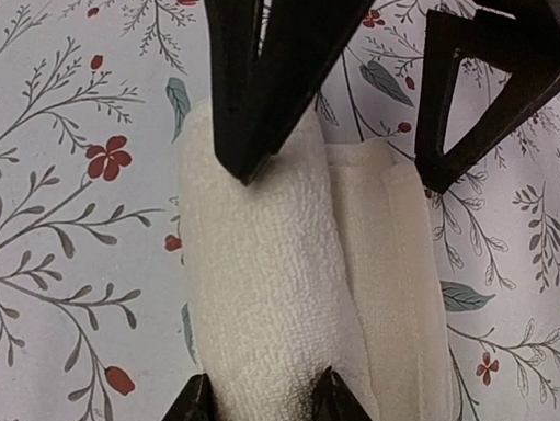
nearer item, the spot at pixel (495, 185) vs the spot at pixel (13, 106) ... The spot at pixel (13, 106).
the spot at pixel (141, 272) depth value ... 0.122 metres.
the spot at pixel (14, 53) camera range ... 0.137 metres.
the spot at pixel (535, 352) distance to camera ... 0.149 metres.
deeper object, the spot at pixel (372, 280) vs the spot at pixel (304, 279) ... The spot at pixel (372, 280).
